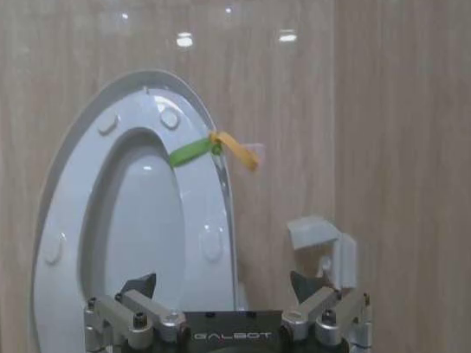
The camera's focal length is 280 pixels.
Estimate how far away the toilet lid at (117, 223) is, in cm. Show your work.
Actual size ≈ 36.9 cm
Edges: (36, 230), (231, 215)
Size in pixels = sqrt((231 - 36)^2 + (230 - 215)^2) = 196 px
Distance from the camera = focal length * actual size / size in pixels = 280 * 36.9 / 196 = 52.7 cm
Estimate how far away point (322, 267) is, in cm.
74.6
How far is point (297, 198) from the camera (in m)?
0.831
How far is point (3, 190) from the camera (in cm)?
88.8
